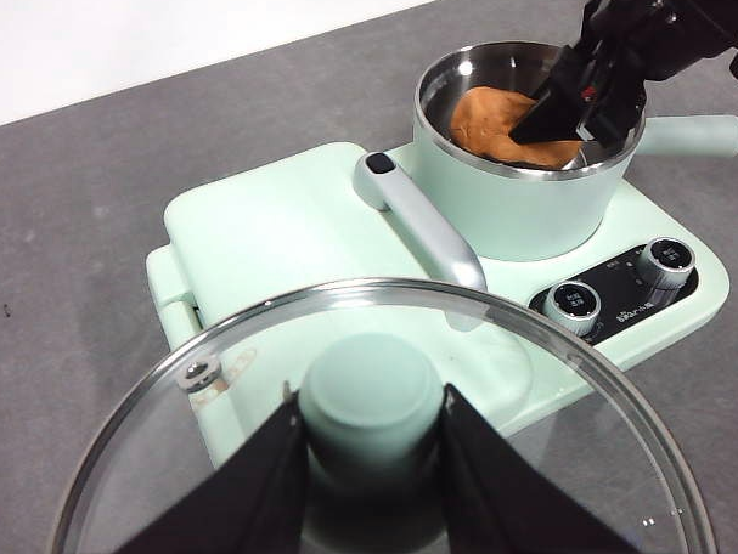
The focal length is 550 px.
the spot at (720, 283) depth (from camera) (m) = 0.385
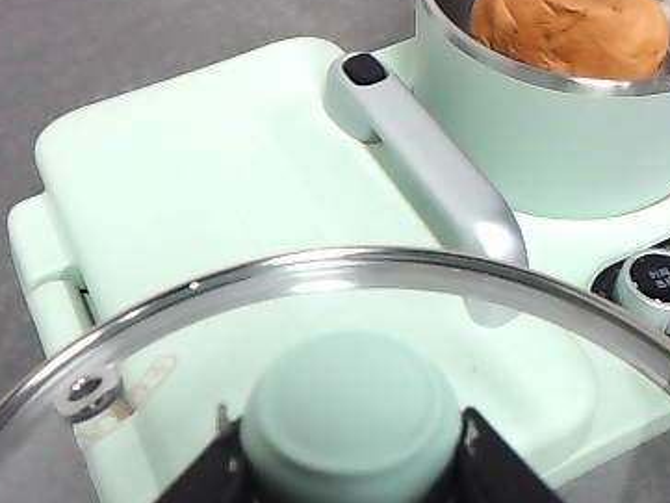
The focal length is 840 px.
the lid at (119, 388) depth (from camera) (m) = 0.182
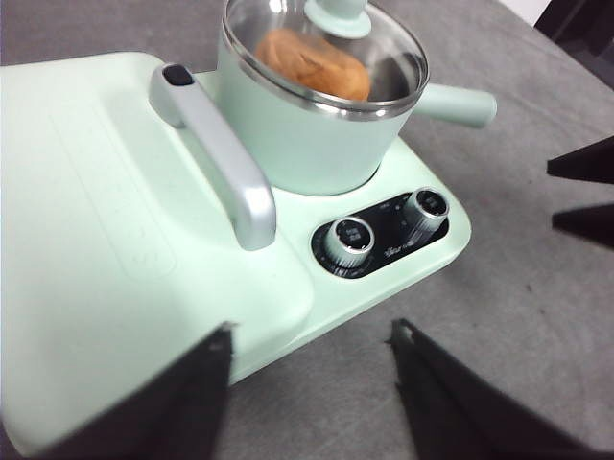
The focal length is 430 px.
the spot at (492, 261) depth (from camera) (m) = 0.436
